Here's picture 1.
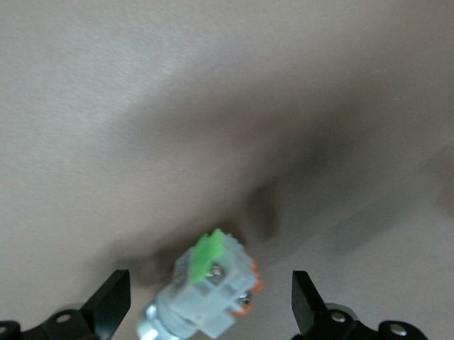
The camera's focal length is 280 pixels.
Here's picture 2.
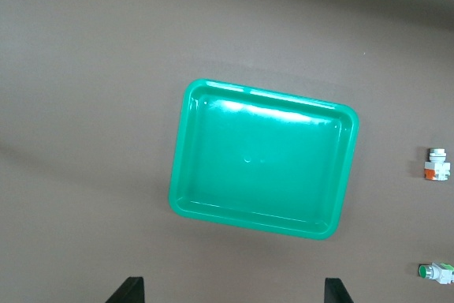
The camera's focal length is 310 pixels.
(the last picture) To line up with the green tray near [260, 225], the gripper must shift right.
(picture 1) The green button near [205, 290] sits 0.04 metres from the gripper's fingertips.
